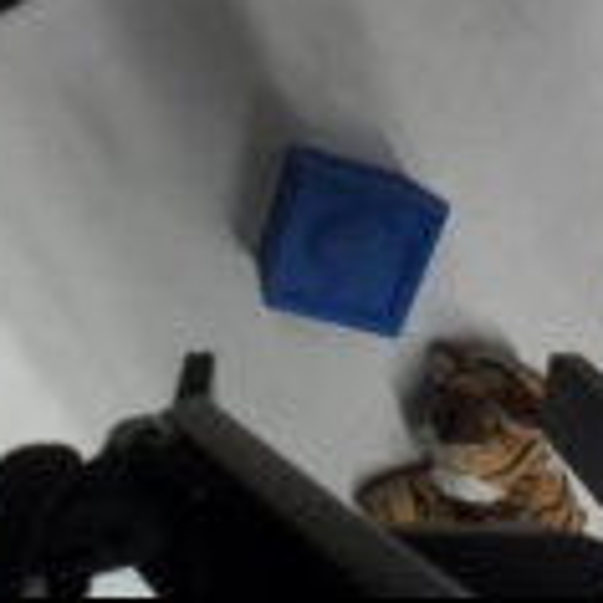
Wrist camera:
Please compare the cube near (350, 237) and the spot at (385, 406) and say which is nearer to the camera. cube near (350, 237)
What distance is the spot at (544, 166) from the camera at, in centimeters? 28.1
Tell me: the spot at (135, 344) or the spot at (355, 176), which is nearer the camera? spot at (355, 176)
